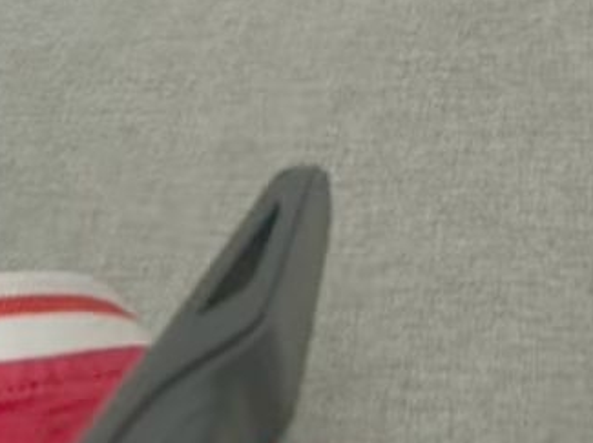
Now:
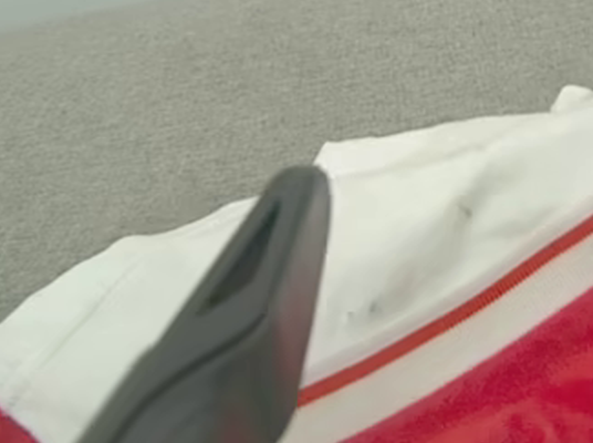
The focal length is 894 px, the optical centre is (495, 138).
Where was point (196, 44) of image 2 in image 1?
out of view
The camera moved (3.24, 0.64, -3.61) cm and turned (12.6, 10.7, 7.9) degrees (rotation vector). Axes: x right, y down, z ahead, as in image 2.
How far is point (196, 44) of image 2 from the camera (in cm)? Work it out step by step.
Same point in image 1: out of view, so can't triangulate
Estimated depth ≈ 40.3 cm
